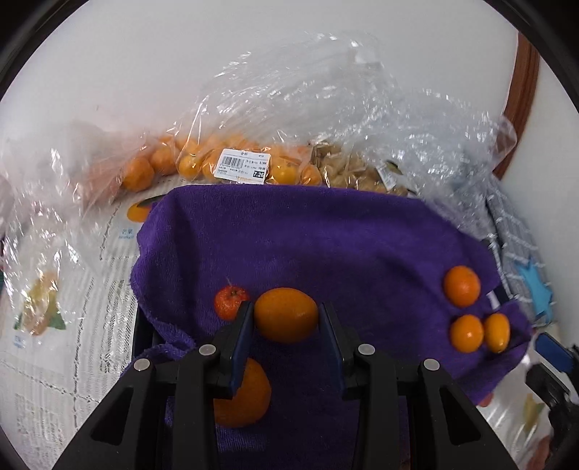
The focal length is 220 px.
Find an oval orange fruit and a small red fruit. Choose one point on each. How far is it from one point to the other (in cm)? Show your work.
Oval orange fruit: pixel (286, 315), depth: about 11.1 cm
Small red fruit: pixel (229, 302), depth: about 12.6 cm
Difference in the image plane: about 3.4 cm
Depth difference = 12.6 - 11.1 = 1.5 cm
Distance = sqrt(difference in the image plane^2 + depth difference^2) = sqrt(3.4^2 + 1.5^2) = 3.7 cm
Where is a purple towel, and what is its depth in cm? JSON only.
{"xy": [326, 235], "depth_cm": 20.1}
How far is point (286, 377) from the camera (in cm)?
11.8
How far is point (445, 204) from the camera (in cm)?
21.9
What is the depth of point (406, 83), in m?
0.260
